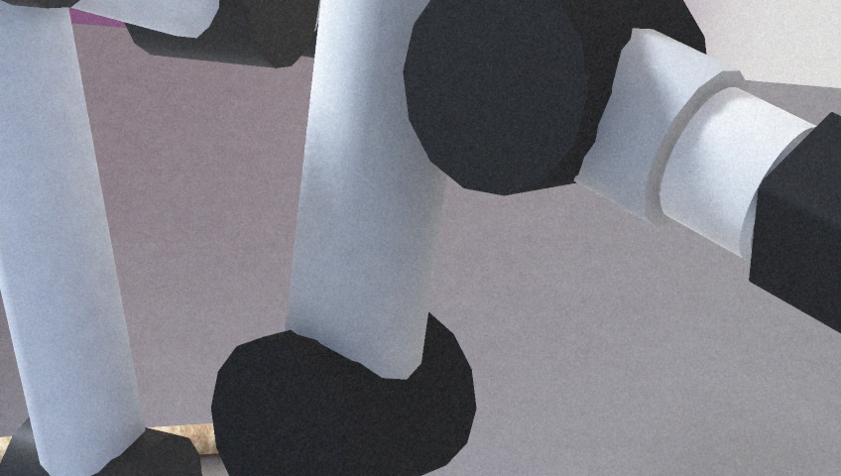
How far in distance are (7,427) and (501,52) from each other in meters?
0.768

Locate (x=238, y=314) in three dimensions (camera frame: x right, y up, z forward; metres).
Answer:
(-0.205, -0.086, 1.533)

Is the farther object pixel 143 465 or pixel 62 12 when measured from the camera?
pixel 143 465

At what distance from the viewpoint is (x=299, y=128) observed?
9.967ft

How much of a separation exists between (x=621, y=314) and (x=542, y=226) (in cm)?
50.7

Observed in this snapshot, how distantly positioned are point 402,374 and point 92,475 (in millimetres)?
181

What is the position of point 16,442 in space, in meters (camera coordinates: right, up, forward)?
(-0.215, -0.109, 0.726)

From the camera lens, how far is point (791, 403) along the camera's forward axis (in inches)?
52.88

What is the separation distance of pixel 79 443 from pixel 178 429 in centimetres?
41.3

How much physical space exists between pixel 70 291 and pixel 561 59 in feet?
0.924

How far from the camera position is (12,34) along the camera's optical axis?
596 mm

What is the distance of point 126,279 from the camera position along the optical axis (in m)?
1.658

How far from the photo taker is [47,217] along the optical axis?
0.636m

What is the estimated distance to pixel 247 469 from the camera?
2.133ft

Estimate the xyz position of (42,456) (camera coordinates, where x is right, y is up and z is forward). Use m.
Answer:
(-0.197, -0.114, 0.709)

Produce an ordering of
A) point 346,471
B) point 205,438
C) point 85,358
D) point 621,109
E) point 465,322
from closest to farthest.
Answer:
point 621,109 < point 346,471 < point 85,358 < point 205,438 < point 465,322

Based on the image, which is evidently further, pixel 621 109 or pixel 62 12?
pixel 62 12

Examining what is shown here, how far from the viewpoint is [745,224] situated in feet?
1.622

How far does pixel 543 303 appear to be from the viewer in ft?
5.451

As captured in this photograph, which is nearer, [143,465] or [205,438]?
[143,465]

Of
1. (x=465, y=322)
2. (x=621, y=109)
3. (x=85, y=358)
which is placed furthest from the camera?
(x=465, y=322)

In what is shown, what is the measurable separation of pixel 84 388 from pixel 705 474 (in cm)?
62.8

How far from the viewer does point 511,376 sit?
137.3 cm
